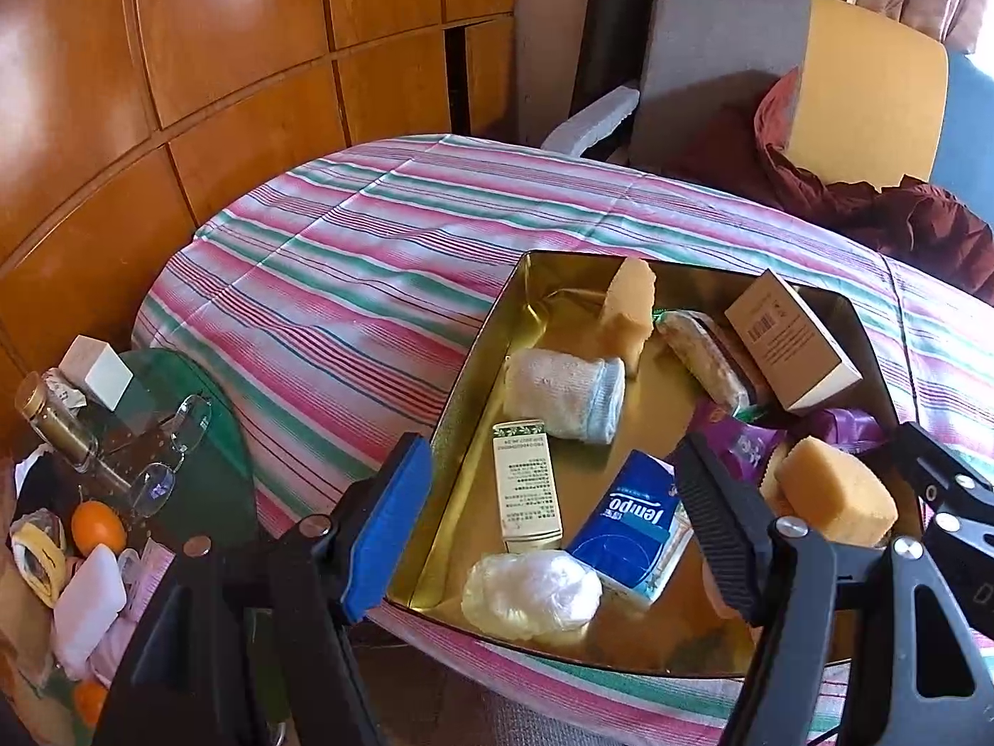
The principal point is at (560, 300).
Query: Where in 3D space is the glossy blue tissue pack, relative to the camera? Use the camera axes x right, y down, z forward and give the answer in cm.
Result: (3.8, 10.5, 20.0)
